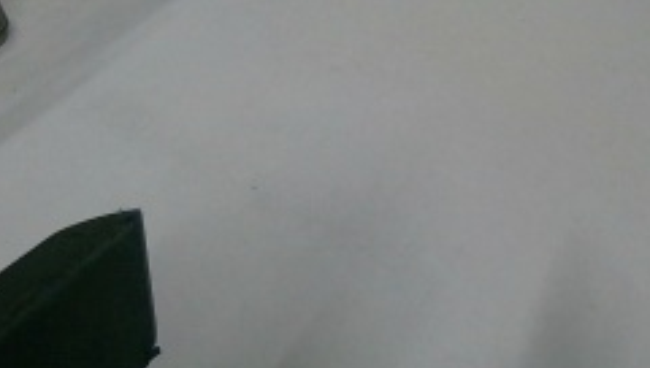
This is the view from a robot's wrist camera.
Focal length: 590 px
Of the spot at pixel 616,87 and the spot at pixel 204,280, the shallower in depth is the spot at pixel 204,280.
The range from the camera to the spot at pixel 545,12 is 208 millimeters.
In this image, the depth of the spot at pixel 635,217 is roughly 153 millimeters.
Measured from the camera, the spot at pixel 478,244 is 148 millimeters away.
